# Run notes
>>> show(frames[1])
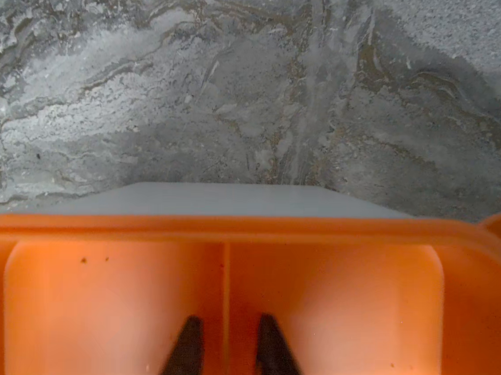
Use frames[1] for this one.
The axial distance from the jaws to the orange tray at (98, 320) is 6 mm.
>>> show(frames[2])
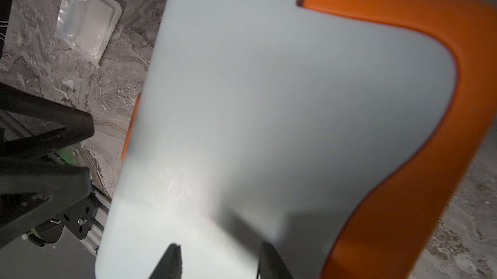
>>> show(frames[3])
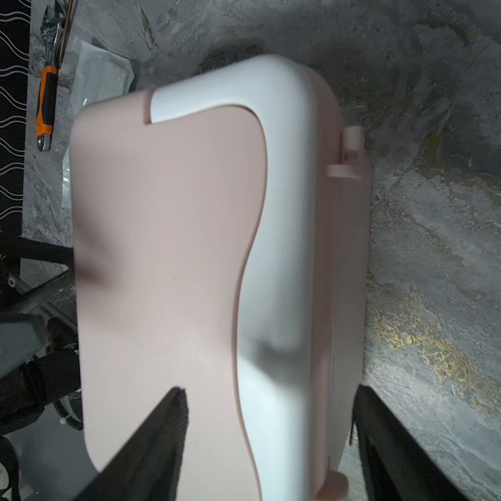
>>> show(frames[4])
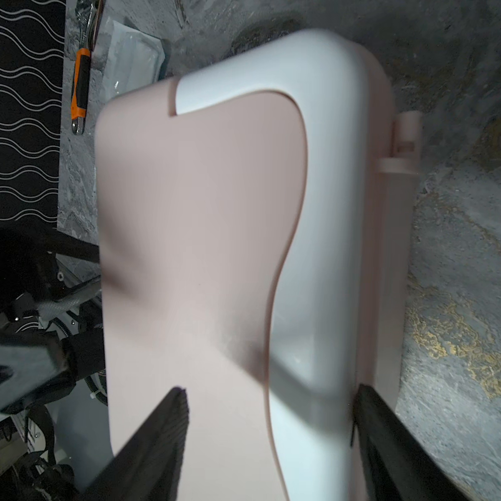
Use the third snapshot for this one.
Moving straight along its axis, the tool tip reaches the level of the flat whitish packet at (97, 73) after 360 mm.
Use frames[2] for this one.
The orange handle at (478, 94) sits 109 mm from the gripper's fingertips.
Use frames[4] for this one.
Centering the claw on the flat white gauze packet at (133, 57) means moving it 183 mm left and 128 mm up.
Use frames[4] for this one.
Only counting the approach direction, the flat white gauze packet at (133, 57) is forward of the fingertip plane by 359 mm.
